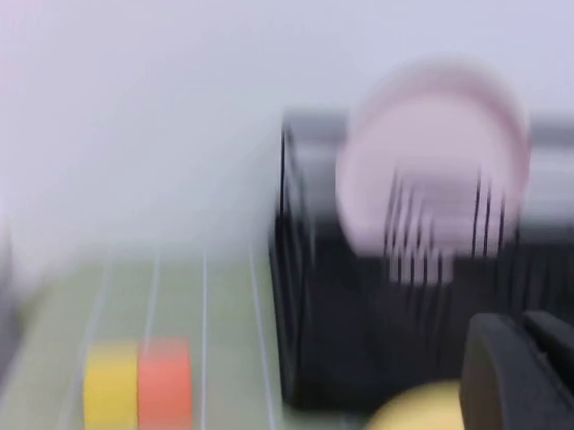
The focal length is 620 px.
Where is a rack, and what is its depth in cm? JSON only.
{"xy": [367, 332], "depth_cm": 51.9}
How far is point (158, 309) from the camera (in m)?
0.59
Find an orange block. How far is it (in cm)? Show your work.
Pixel: (164, 369)
Endpoints: (138, 389), (191, 387)
Size in the image = sqrt((191 - 138)**2 + (389 - 387)**2) = 53 px
Physical size ~ 3.6 cm
Depth = focal length * physical size / size in the image = 620 * 3.6 / 53 = 42.1 cm
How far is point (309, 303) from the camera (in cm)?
45.2
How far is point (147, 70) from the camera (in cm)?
63.2
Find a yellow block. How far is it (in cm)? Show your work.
Pixel: (112, 364)
Endpoints: (84, 390), (137, 390)
Size in the image = 137 - 84 = 53 px
Physical size ~ 3.5 cm
Depth = focal length * physical size / size in the image = 620 * 3.5 / 53 = 40.9 cm
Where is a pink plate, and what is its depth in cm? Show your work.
Pixel: (443, 128)
Endpoints: (337, 158), (528, 157)
Size in the image = sqrt((528 - 337)**2 + (158 - 157)**2) = 191 px
Physical size ~ 18.5 cm
Depth = focal length * physical size / size in the image = 620 * 18.5 / 191 = 60.1 cm
